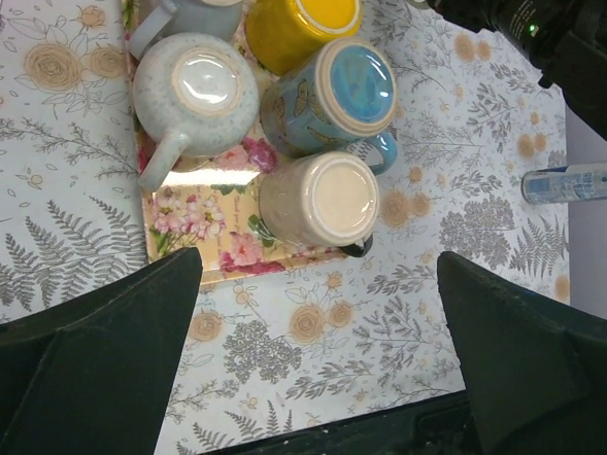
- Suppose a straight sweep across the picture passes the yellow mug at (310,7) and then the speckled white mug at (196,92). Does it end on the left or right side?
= left
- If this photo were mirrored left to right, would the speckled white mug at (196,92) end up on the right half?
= yes
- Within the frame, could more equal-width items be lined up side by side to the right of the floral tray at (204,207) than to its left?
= yes
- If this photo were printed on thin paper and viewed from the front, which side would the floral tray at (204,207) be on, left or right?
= left
